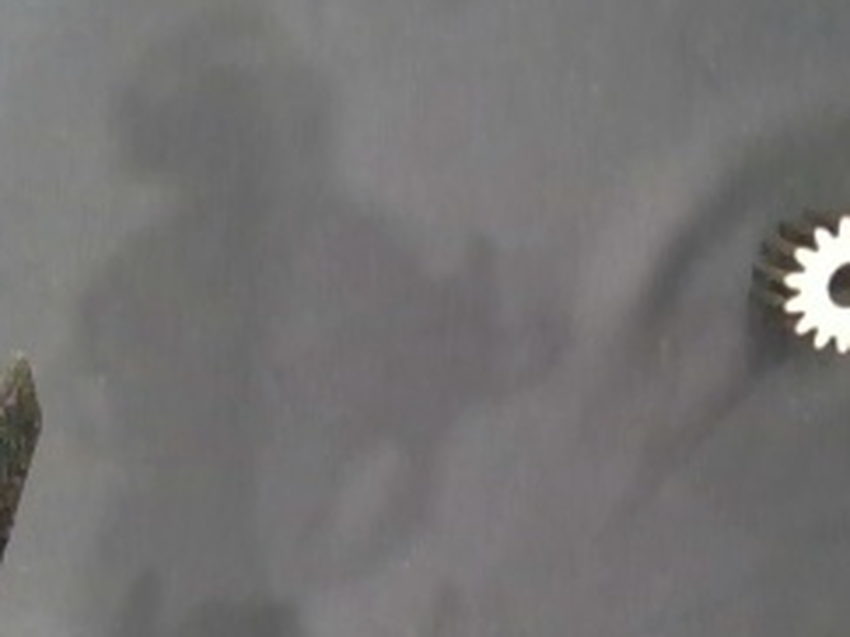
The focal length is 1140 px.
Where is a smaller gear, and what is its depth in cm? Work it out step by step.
Pixel: (837, 271)
Edge pixels: (836, 218), (836, 351)
Size in the image = 351 − 218 = 133 px
True size ≈ 4.1 cm
Depth = focal length × true size / size in the image = 1140 × 4.1 / 133 = 35.1 cm
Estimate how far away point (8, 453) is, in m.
0.120
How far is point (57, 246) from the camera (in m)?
0.347
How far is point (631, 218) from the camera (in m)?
0.359
